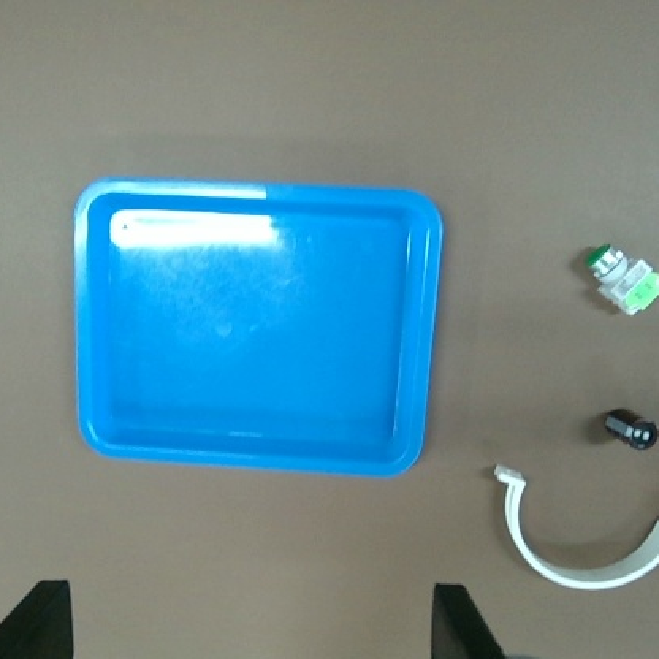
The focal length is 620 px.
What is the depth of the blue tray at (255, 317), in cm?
57.6
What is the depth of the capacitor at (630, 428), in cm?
54.1
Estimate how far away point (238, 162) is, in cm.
56.4
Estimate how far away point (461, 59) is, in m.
0.534
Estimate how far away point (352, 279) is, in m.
0.579
